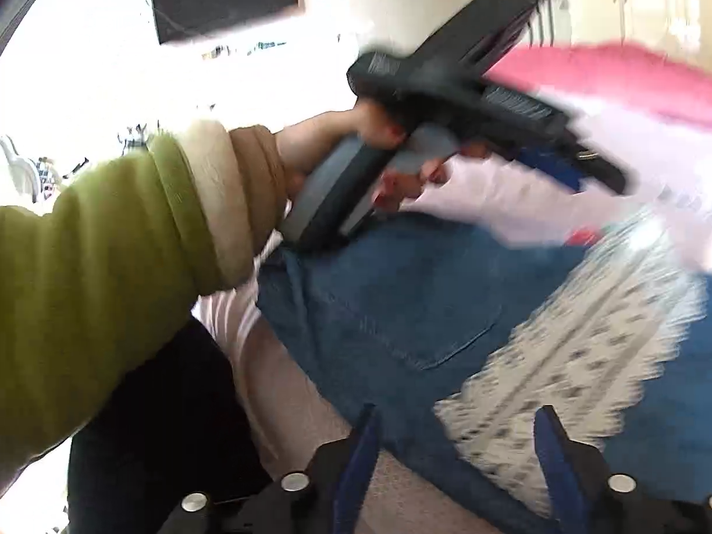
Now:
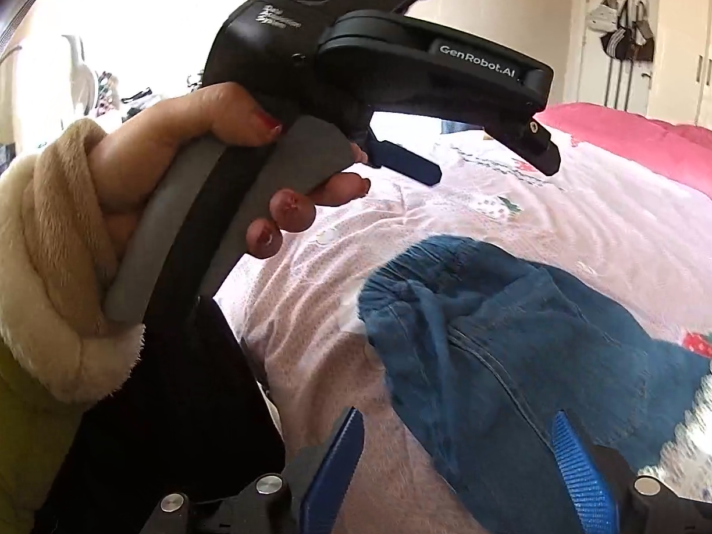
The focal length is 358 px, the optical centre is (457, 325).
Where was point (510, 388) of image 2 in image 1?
[374, 303]
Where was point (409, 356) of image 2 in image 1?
[298, 299]
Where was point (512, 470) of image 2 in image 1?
[379, 362]
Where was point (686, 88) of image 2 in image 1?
[608, 9]
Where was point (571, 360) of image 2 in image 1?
[428, 272]
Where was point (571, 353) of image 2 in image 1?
[427, 267]
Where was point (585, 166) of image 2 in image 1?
hidden
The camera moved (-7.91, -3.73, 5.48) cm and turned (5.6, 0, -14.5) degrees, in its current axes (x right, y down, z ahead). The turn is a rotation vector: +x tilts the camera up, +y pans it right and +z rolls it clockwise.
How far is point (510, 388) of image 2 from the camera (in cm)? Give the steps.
In image 1: (374, 303)
Lens distortion: small
Without the rotation = (374, 303) rotated by (-5.6, 0, 14.5) degrees = (378, 318)
Disparity in x = 378 - 510 = -132 px
Pixels from centre = 378 - 457 = -79 px
Depth = (focal length * move right - pixels from centre * move ahead) / disparity = (358 * (-7.91) - (-79) * 5.48) / (-132) = (-2831.78 - (-432.92)) / (-132) = -2398.86 / (-132) = 18.2 cm
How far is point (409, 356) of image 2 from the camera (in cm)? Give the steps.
In image 1: (298, 299)
Lens distortion: too large to triangulate
Depth by eye ≈ 17.2 cm
